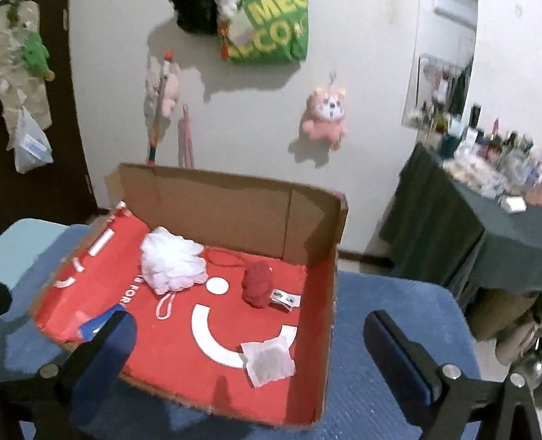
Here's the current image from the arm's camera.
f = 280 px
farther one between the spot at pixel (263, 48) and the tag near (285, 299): the spot at pixel (263, 48)
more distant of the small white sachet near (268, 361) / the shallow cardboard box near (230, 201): the shallow cardboard box
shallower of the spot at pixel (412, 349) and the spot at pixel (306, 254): the spot at pixel (412, 349)
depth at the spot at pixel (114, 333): 8.1 centimetres
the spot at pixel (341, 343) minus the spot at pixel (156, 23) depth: -63.4 centimetres
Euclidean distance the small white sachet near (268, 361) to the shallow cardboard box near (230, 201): 22.7 centimetres
